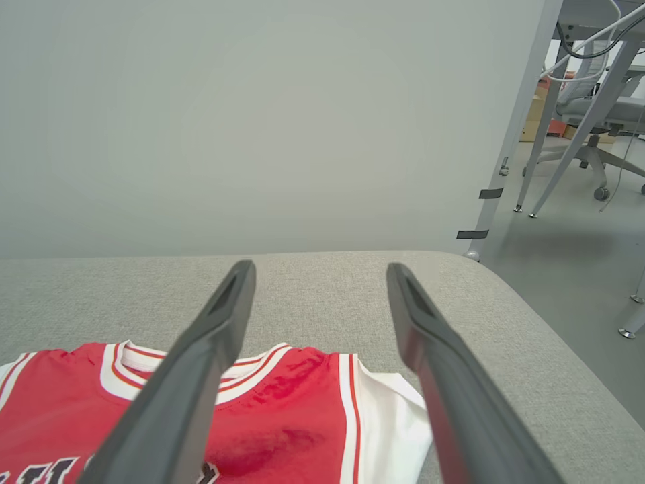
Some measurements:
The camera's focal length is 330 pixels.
Please give distance of the shirt at (283, 404) from the pale partition wall at (183, 121). Answer: The distance is about 49.2cm.
Tell me how much more distant the pale partition wall at (183, 121) is than the spot at pixel (239, 468). Answer: It's 34.8cm farther away.
Work out which of the spot at pixel (259, 369) and the spot at pixel (125, 263) is closer to the camera. Answer: The spot at pixel (259, 369) is closer.
Between the spot at pixel (605, 364) and the shirt at (283, 404), which is further from where the shot was taken? Answer: The spot at pixel (605, 364), it's more distant.
Range to the spot at pixel (607, 443)? Answer: It's 25.6cm away.
The spot at pixel (214, 17) — depth? Answer: 47.4cm or so.
Depth to the spot at pixel (186, 176), please. Answer: Maybe 59.8cm.
Determine the distance from the spot at pixel (186, 176) to the spot at pixel (607, 443). Answer: ~65.1cm
